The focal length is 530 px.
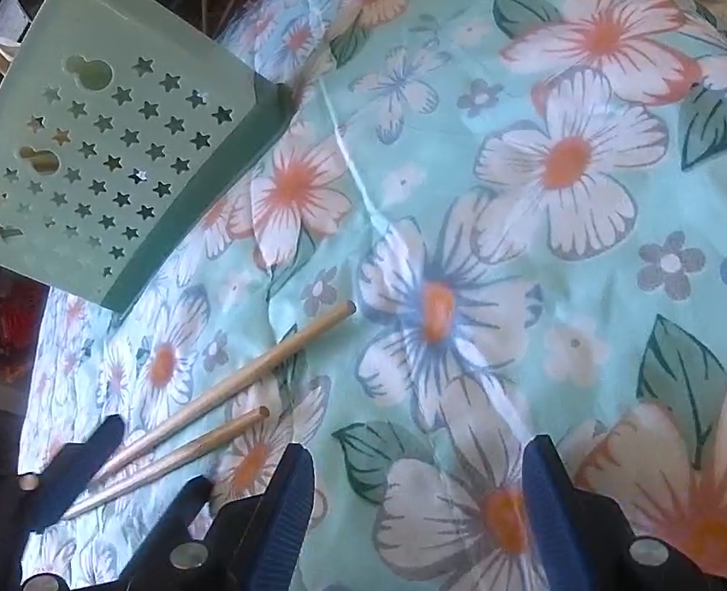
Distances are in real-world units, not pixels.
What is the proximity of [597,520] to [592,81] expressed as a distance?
13.5 cm

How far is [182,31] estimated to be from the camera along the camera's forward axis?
0.751 feet

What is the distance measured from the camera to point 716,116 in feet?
0.389

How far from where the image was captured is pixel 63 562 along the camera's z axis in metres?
0.269

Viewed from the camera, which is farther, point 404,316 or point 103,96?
point 103,96

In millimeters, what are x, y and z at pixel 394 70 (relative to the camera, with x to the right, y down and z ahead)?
(12, -96, 211)

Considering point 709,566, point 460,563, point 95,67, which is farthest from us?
point 95,67

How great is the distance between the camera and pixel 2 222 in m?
0.251

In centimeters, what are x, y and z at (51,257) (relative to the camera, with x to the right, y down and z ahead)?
(-19.1, -2.5, 28.1)

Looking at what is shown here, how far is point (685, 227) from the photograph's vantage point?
11.4 cm

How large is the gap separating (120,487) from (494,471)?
199mm

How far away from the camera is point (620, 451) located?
108 millimetres

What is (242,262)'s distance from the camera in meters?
0.222

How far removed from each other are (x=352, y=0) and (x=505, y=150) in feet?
0.522

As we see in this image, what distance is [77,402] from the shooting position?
33.1 cm

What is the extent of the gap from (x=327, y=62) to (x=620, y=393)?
204 mm

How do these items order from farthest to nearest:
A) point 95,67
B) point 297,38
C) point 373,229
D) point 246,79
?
1. point 297,38
2. point 246,79
3. point 95,67
4. point 373,229

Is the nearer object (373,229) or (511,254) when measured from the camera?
(511,254)

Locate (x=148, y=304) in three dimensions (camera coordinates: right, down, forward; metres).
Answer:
(-0.118, 0.003, 0.272)

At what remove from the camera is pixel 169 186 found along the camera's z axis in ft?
0.882

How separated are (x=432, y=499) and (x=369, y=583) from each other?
31mm

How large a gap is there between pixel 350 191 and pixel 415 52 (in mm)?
70

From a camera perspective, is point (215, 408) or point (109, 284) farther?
point (109, 284)
